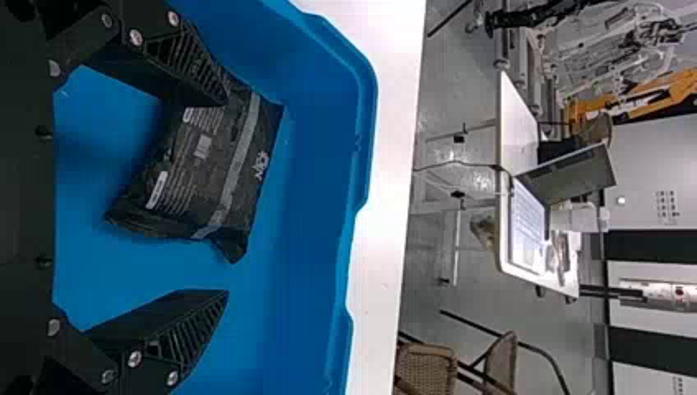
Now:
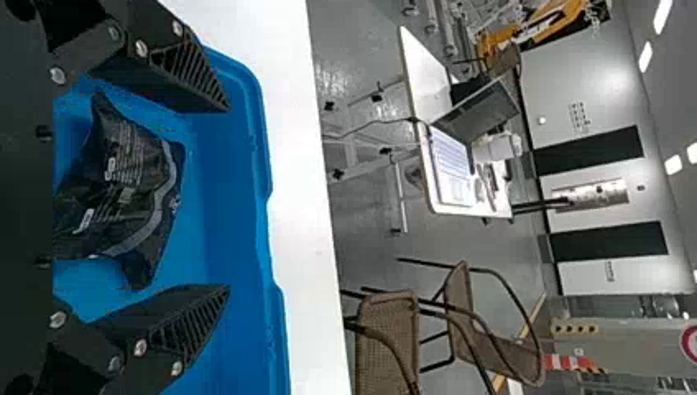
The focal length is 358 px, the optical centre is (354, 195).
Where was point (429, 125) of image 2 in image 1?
[513, 177]
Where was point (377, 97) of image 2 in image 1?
[459, 139]
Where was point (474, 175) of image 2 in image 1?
[547, 241]
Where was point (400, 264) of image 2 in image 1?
[442, 317]
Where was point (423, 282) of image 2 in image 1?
[463, 344]
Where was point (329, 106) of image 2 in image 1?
hidden
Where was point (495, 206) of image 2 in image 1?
[564, 281]
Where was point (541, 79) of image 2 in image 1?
[628, 158]
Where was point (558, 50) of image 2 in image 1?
[653, 130]
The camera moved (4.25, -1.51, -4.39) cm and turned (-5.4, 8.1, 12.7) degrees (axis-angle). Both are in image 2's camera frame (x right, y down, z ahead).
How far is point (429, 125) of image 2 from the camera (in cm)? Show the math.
Match in image 1: (513, 177)
Lens distortion: small
With the camera's turn undone = (513, 177) rotated by (5.4, -8.1, -12.7) degrees = (447, 117)
Disparity in x = 447 - 429 = 18 px
Pixels from centre = 447 - 354 = 93 px
Depth = (focal length * move right - pixels from centre * move ahead) / disparity = (358 * 4.25 - 93 * (-4.39)) / 18 = (1521.5 - (-408.27)) / 18 = 1929.77 / 18 = 107.2 cm
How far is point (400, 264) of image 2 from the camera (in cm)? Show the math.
Match in image 1: (442, 317)
Lens distortion: small
With the camera's turn undone = (442, 317) rotated by (5.4, -8.1, -12.7) degrees = (408, 262)
Disparity in x = 408 - 400 = 8 px, too small to triangulate
Estimated depth ~ 229.7 cm
